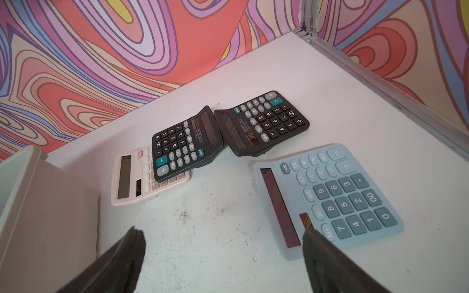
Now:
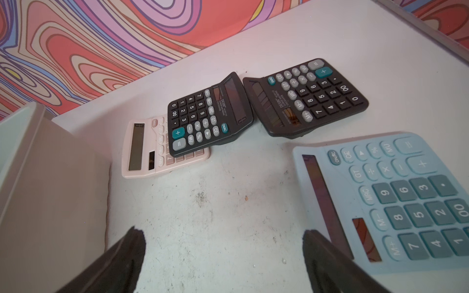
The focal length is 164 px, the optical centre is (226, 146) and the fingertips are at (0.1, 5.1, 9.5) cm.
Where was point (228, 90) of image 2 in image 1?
[203, 121]
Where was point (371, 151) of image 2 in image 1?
[311, 160]
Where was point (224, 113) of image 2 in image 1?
[200, 140]
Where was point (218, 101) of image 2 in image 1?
[195, 131]
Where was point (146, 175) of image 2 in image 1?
[134, 202]
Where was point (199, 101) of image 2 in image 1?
[179, 132]
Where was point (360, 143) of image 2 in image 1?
[304, 155]
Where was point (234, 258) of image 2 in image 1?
[214, 264]
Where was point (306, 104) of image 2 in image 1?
[264, 127]
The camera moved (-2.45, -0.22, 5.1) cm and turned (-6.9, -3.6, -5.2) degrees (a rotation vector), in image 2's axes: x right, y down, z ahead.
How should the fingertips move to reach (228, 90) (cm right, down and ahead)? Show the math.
In image 1: (203, 121)
Lens distortion: small
Without the rotation = (203, 121) rotated by (6.9, 3.6, 5.2) degrees = (216, 99)
Disparity in x = 216 - 228 = -12 px
Pixels from centre = 216 - 226 = -10 px
Depth = (focal length * move right - pixels from centre * move ahead) / disparity = (164 * (-2.45) - (-10) * 5.1) / (-12) = (-401.8 - (-51)) / (-12) = -350.8 / (-12) = 29.2 cm
Right of the camera ≈ 0.3 cm
Down from the camera ≈ -9.2 cm
From the fingertips = (right, down, depth) - fingertips = (0.3, -9.2, 29.2) - (0.1, 5.1, 9.5) = (0.2, -14.3, 19.7) cm
Between the fingers? no
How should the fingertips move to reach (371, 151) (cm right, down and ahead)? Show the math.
In image 1: (311, 160)
Lens distortion: small
Without the rotation = (311, 160) rotated by (6.9, 3.6, 5.2) degrees = (323, 149)
Disparity in x = 323 - 371 = -48 px
Pixels from centre = 323 - 226 = 97 px
Depth = (focal length * move right - pixels from centre * move ahead) / disparity = (164 * (-2.45) - 97 * 5.1) / (-48) = (-401.8 - 494.7) / (-48) = -896.5 / (-48) = 18.7 cm
Right of the camera = (x - centre x) * depth / focal length = (371 - 226) * 18.7 / 164 = 16.5 cm
Down from the camera = (y - centre y) * depth / focal length = (151 - 146) * 18.7 / 164 = 0.6 cm
From the fingertips = (right, down, depth) - fingertips = (16.5, 0.6, 18.7) - (0.1, 5.1, 9.5) = (16.4, -4.5, 9.2) cm
Between the fingers? no
